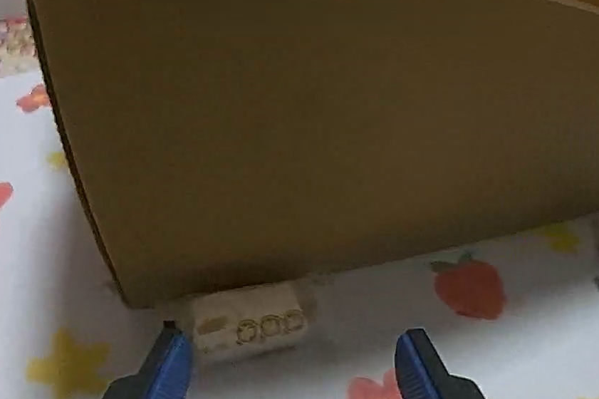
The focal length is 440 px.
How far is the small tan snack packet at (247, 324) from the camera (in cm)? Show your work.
Actual size ≈ 2.3 cm
Edges: (239, 290), (254, 355)
Size in the image = √((254 - 239)² + (355 - 290)²) = 67 px
Distance = focal length × actual size / size in the image = 440 × 2.3 / 67 = 15.1 cm
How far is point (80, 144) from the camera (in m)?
0.098
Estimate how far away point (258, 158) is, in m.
0.118
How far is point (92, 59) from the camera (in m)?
0.082
